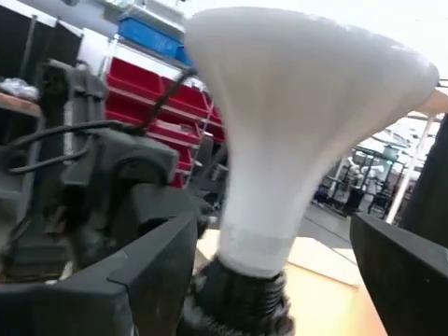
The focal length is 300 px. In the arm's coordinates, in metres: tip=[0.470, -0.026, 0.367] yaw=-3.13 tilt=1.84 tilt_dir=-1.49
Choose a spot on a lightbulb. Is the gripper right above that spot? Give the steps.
Lightbulb: pixel (300, 121)
Where the gripper would land: (274, 220)
Gap right in the image ≈ -0.001 m
Gap up in the image ≈ 0.002 m
Image right, in the arm's axes = (cos(yaw), sin(yaw)) = (cos(-3.13), sin(-3.13)) = (-1.000, -0.012)
Image up, in the arm's axes = (-sin(yaw), cos(yaw)) = (0.012, -1.000)
Move = gap right × image right + gap up × image up = -0.001 × (-1.000, -0.012) + 0.002 × (0.012, -1.000) = (0.001, -0.002) m
New position = tip + move = (0.470, -0.026) + (0.001, -0.002) = (0.471, -0.028) m
Length of the move = √(0.001² + (-0.002)²) = 0.002 m
Lined up (within 0.02 m)? 0.002 < 0.02, so yes
